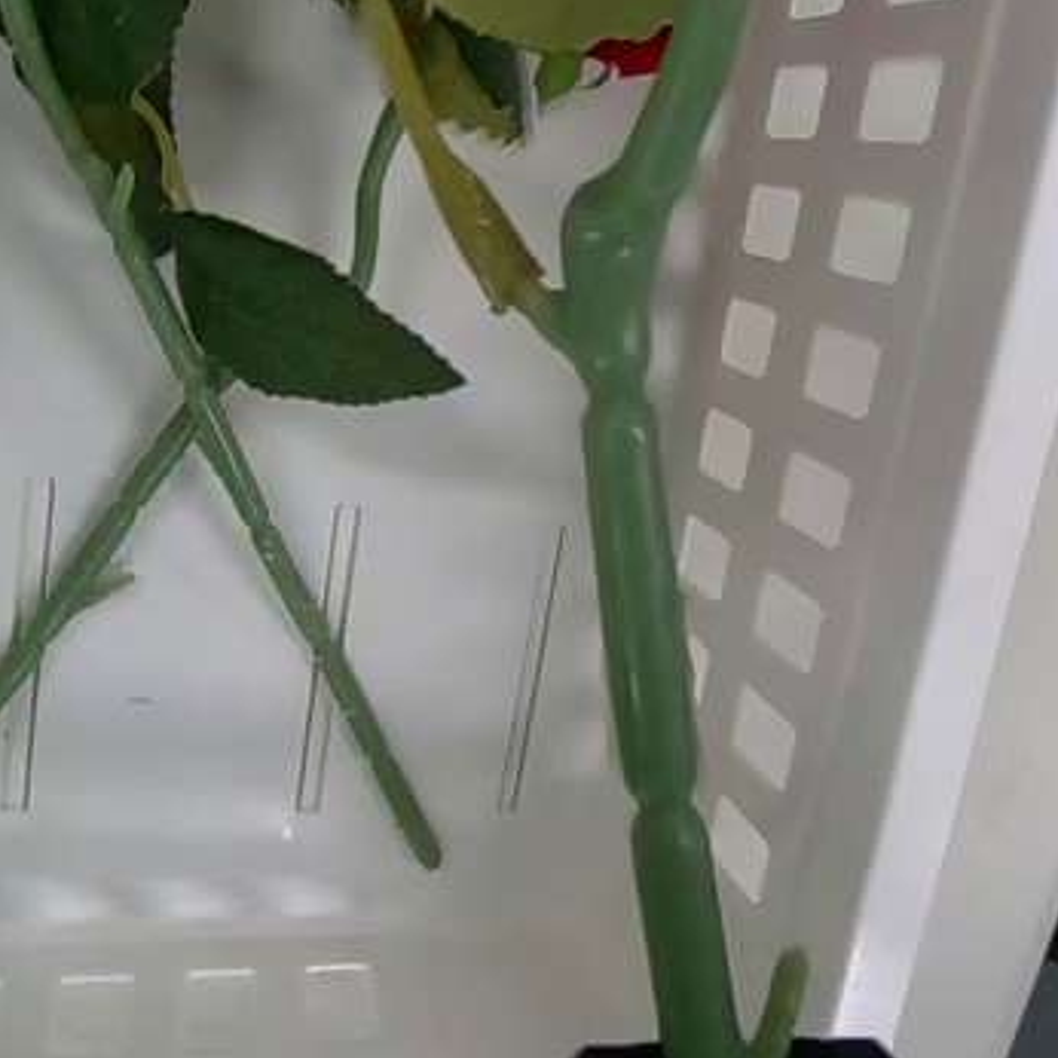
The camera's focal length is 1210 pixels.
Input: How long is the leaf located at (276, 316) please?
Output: about 44 millimeters
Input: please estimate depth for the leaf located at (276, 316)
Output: about 204 millimeters
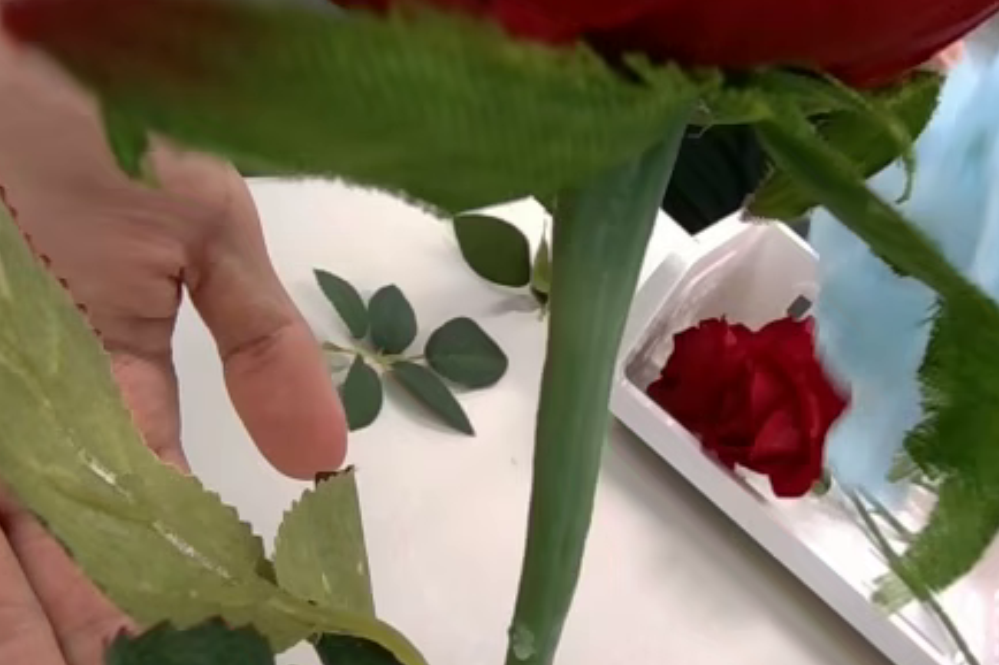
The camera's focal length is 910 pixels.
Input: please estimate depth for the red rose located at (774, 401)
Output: about 534 millimeters
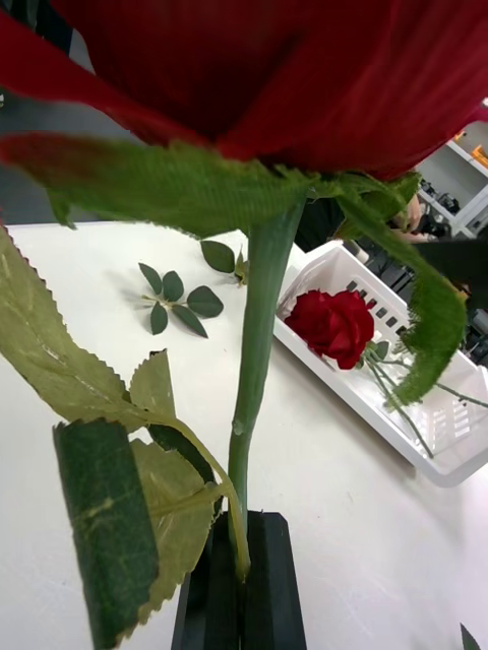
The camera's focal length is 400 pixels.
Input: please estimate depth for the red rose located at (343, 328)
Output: about 537 millimeters
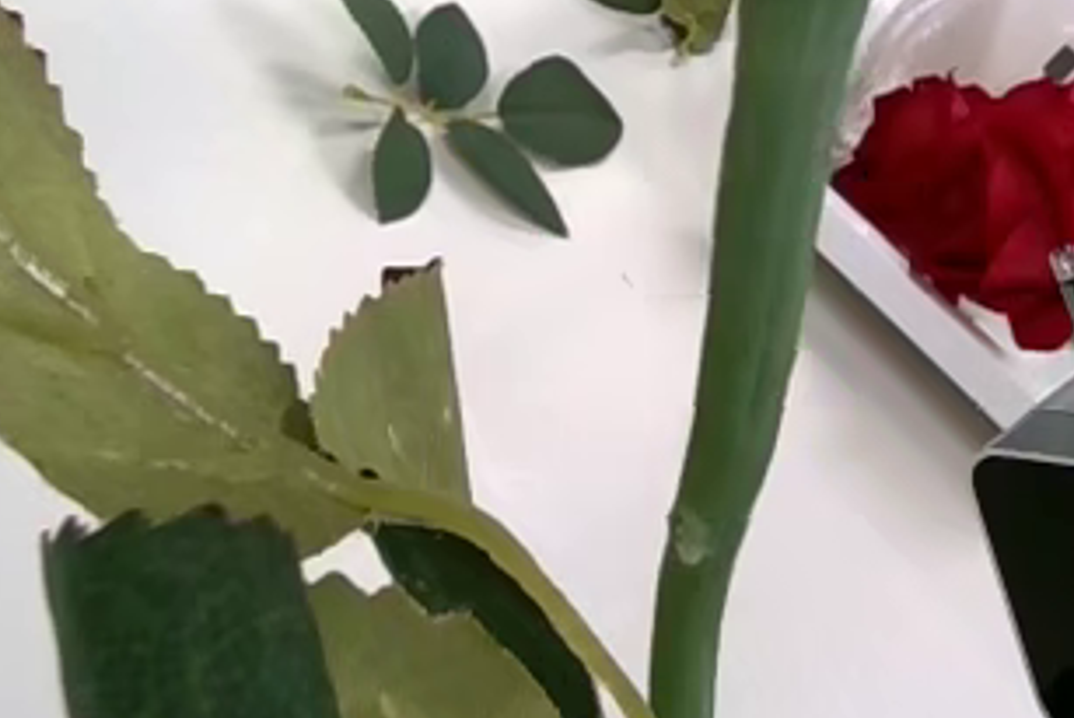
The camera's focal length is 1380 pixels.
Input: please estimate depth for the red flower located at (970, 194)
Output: about 552 millimeters
